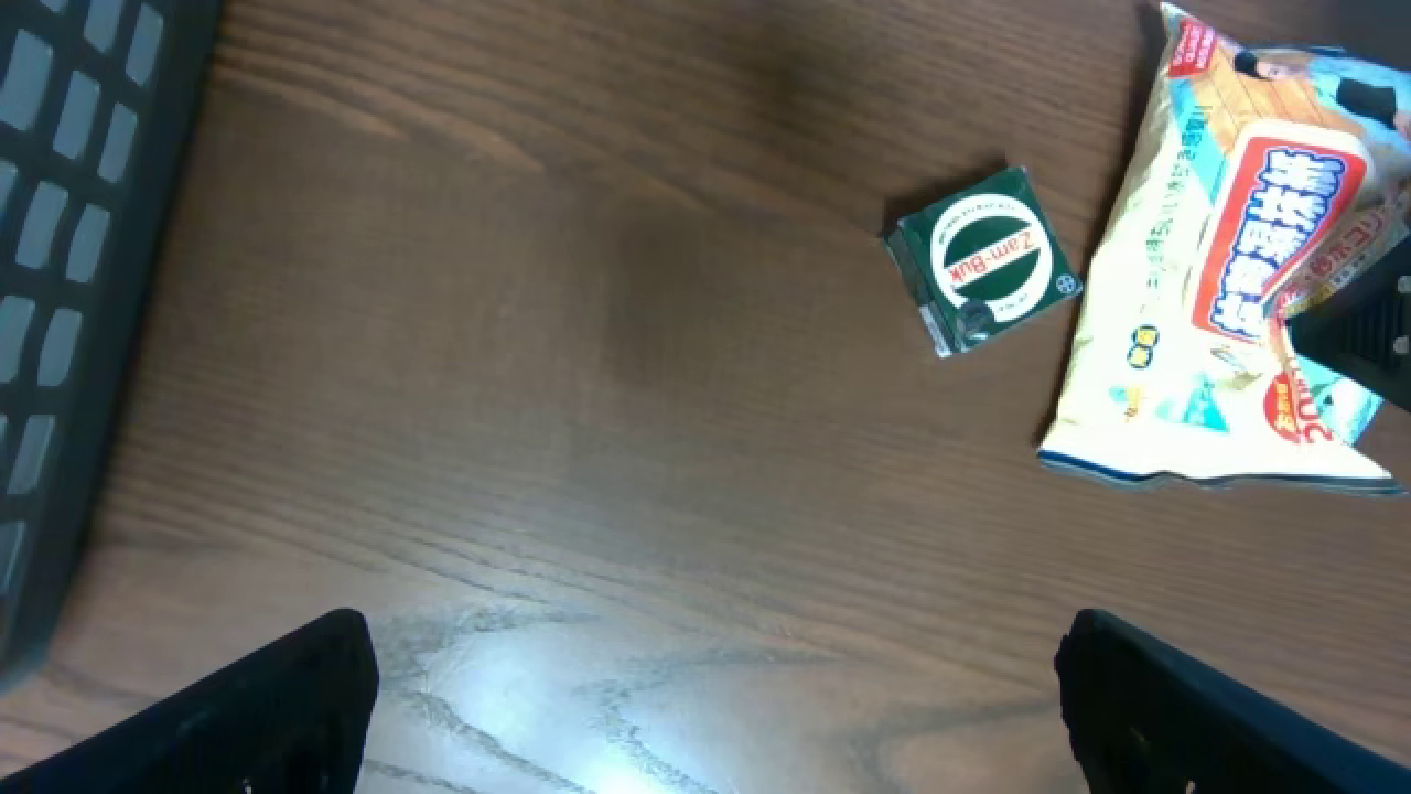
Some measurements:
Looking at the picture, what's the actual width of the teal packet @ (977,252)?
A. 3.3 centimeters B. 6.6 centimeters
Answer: B
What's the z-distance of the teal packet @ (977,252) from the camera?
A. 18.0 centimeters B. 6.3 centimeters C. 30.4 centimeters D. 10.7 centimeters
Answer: C
